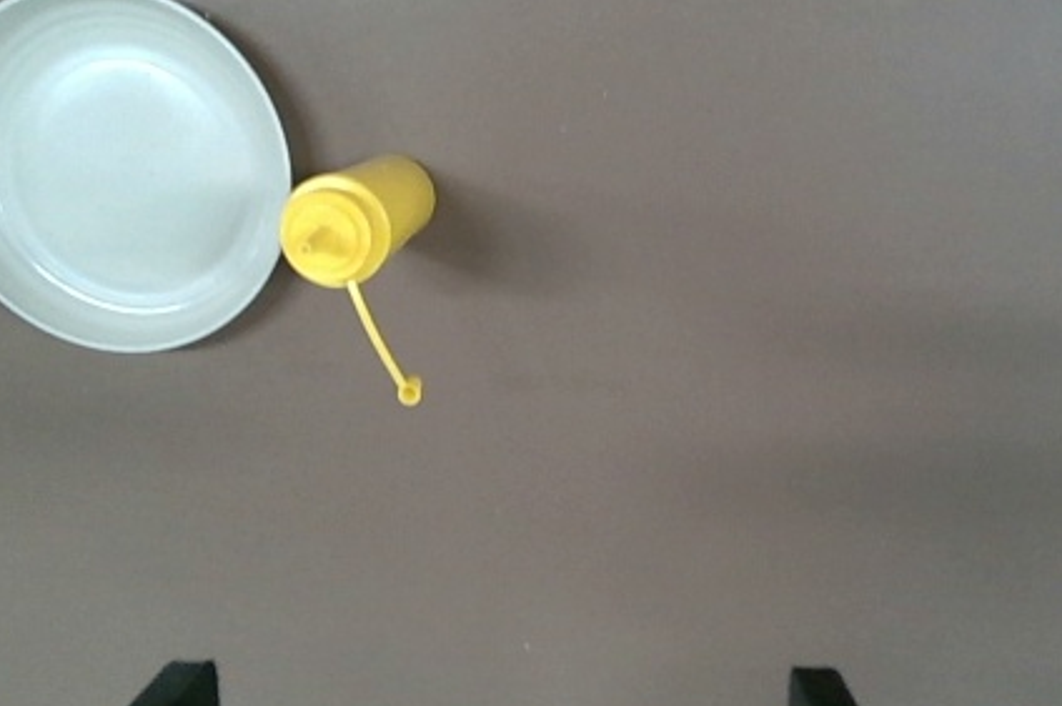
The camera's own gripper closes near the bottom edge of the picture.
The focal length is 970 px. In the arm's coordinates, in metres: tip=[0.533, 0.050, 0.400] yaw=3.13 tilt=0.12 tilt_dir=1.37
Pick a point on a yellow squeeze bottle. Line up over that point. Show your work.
Yellow squeeze bottle: at (351, 219)
Going straight down, the gripper lands at: (567, 276)
Error right in the image ≈ -0.085 m
Error up in the image ≈ 0.050 m
Image right, in the arm's axes = (cos(yaw), sin(yaw)) = (cos(3.13), sin(3.13)) = (-1.000, 0.012)
Image up, in the arm's axes = (-sin(yaw), cos(yaw)) = (-0.012, -1.000)
Move = error right × image right + error up × image up = -0.085 × (-1.000, 0.012) + 0.050 × (-0.012, -1.000) = (0.084, -0.051) m
Target = tip + move = (0.533, 0.050) + (0.084, -0.051) = (0.617, -0.001) m
Length of the move = √(0.084² + (-0.051)²) = 0.098 m
Lined up to begin with (within 0.02 m)? 0.098 ≥ 0.02, so no
